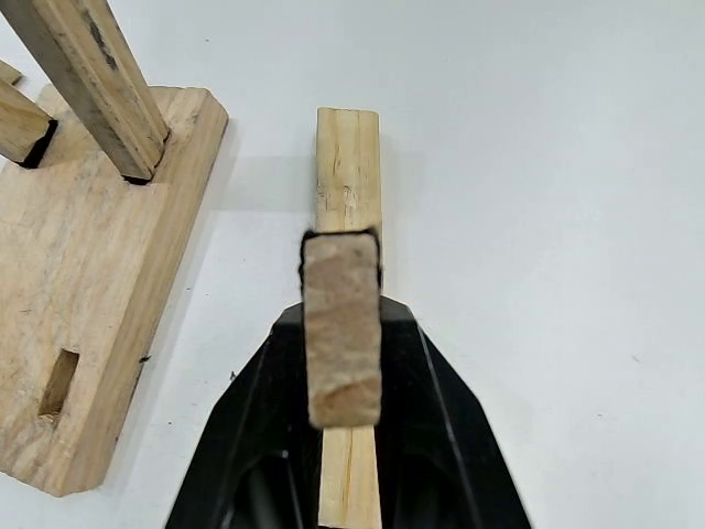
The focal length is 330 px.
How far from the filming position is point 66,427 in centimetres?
16.5

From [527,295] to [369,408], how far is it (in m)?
0.142

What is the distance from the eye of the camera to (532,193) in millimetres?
181

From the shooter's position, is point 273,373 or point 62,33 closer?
point 273,373

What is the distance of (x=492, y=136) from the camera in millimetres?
191

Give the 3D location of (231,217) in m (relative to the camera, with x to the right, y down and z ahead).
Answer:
(-0.073, -0.043, 0.209)

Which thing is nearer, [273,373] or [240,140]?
[273,373]

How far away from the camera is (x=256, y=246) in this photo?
20.1cm

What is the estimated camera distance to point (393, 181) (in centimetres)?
19.5

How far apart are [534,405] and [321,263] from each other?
0.483ft

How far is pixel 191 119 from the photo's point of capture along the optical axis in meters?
0.199

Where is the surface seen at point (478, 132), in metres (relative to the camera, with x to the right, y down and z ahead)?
(0.075, -0.088, 0.193)

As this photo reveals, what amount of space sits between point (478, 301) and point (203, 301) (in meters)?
0.156

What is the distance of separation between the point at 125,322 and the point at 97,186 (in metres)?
0.088

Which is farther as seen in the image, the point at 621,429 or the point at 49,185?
the point at 49,185

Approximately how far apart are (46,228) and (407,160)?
0.720 feet

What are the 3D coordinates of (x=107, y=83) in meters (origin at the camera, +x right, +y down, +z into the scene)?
(-0.107, -0.090, 0.148)

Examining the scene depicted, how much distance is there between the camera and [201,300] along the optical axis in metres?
0.200

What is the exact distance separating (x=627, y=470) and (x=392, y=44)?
0.866 ft

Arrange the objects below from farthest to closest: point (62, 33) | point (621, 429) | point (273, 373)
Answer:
point (621, 429), point (62, 33), point (273, 373)

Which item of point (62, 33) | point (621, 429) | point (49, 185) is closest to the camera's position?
point (62, 33)

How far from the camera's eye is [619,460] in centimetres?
15.0

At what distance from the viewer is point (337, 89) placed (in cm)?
21.4
